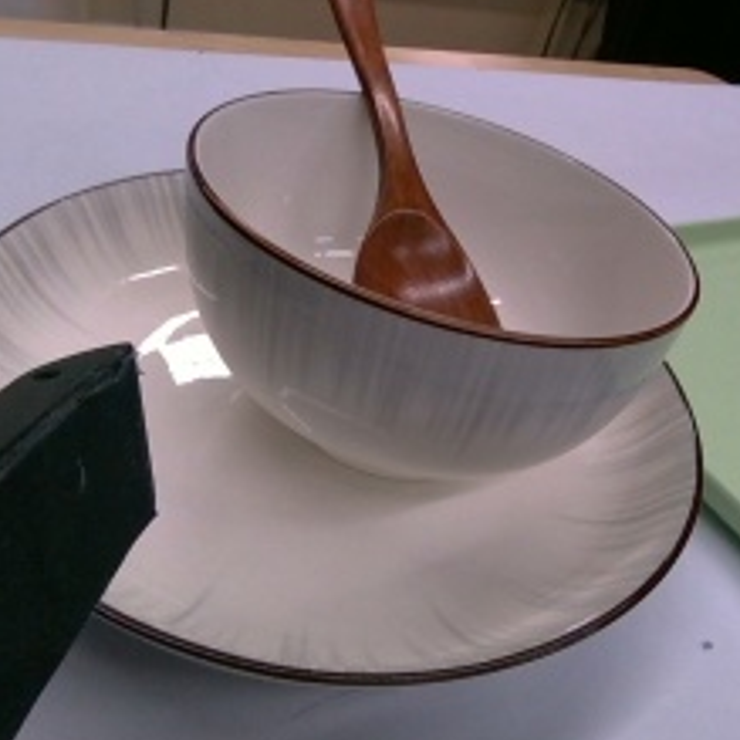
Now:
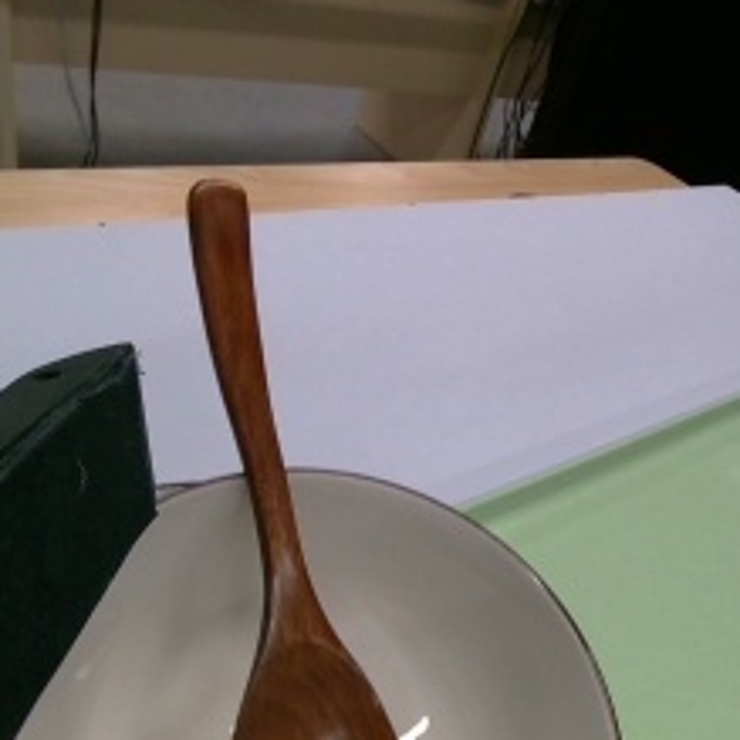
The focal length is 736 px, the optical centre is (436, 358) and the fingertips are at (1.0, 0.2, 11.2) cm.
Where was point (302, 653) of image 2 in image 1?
[410, 222]
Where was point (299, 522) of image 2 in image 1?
[409, 130]
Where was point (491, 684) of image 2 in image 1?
[580, 281]
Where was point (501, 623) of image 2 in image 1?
[591, 230]
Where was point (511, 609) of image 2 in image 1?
[603, 214]
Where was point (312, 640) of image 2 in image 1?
[420, 213]
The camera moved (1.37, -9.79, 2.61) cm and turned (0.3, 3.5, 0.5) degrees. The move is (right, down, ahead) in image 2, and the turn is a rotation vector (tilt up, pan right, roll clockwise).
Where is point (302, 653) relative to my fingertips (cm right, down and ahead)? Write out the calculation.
Match in image 1: (410, 222)
Lens distortion: small
Corrected for the turn = (410, 222) rotated by (-0.3, -3.5, -0.5) degrees = (364, 226)
Disparity in y = 226 - 653 = -427 px
Pixels from centre = 226 - 358 = -132 px
Depth = (focal length * move down - pixels from centre * move ahead) / disparity = (736 * (-9.79) - (-132) * 2.61) / (-427) = (-7205.44 - (-344.52)) / (-427) = -6860.92 / (-427) = 16.1 cm
Right of the camera = (x - centre x) * depth / focal length = (302 - 436) * 16.1 / 736 = -2.9 cm
Down from the camera = (y - centre y) * depth / focal length = (653 - 358) * 16.1 / 736 = 6.5 cm
Offset = (right, down, depth) - fingertips = (-2.9, 6.5, 16.1) - (1.0, 0.2, 11.2) = (-3.9, 6.3, 4.9) cm
Between the fingers? no
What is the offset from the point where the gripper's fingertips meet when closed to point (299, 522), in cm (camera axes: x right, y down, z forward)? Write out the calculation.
Match in image 1: (409, 130)
Lens distortion: small
Corrected for the turn = (409, 130) rotated by (-0.3, -3.5, -0.5) degrees = (362, 134)
Disparity in y = 134 - 522 = -388 px
Pixels from centre = 134 - 358 = -224 px
Depth = (focal length * move down - pixels from centre * move ahead) / disparity = (736 * (-9.79) - (-224) * 2.61) / (-388) = (-7205.44 - (-584.64)) / (-388) = -6620.8 / (-388) = 17.1 cm
Right of the camera = (x - centre x) * depth / focal length = (299 - 436) * 17.1 / 736 = -3.2 cm
Down from the camera = (y - centre y) * depth / focal length = (522 - 358) * 17.1 / 736 = 3.8 cm
Offset = (right, down, depth) - fingertips = (-3.2, 3.8, 17.1) - (1.0, 0.2, 11.2) = (-4.2, 3.6, 5.9) cm
Between the fingers? no
